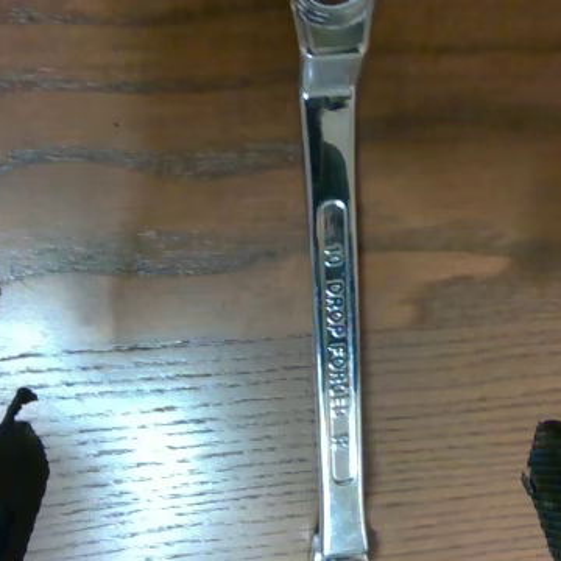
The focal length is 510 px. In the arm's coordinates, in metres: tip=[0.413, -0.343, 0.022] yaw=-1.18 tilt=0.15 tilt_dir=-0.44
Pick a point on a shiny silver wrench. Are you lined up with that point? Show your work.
Shiny silver wrench: pixel (337, 55)
Going straight down, the gripper lands at: (268, 381)
Gap right in the image ≈ 0.013 m
Gap up in the image ≈ 0.073 m
Image right, in the arm's axes = (cos(yaw), sin(yaw)) = (cos(-1.18), sin(-1.18)) = (0.381, -0.925)
Image up, in the arm's axes = (-sin(yaw), cos(yaw)) = (0.925, 0.381)
Move = gap right × image right + gap up × image up = 0.013 × (0.381, -0.925) + 0.073 × (0.925, 0.381) = (0.072, 0.016) m
Goal = tip + move = (0.413, -0.343) + (0.072, 0.016) = (0.485, -0.327) m
Length of the move = √(0.072² + 0.016²) = 0.074 m
Lined up (within 0.02 m)? 0.074 ≥ 0.02, so no
